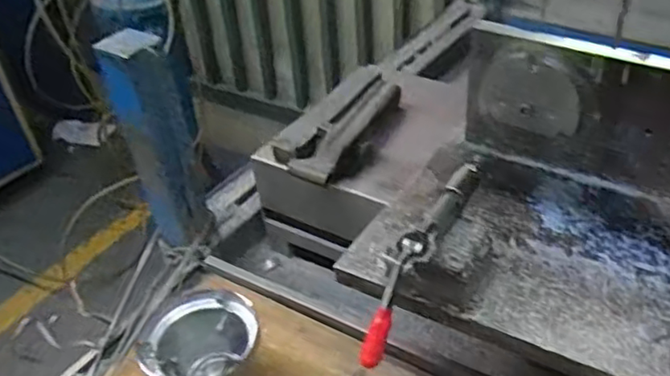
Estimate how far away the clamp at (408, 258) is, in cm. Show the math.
Endpoints: (476, 157), (362, 368)
Real size ≈ 16.1 cm
Size in pixels = √((476 - 362)² + (368 - 157)²) = 240 px
Focal length ≈ 630 px
Distance from the camera = focal length · real size / size in pixels = 630 · 16.1 / 240 = 42.3 cm
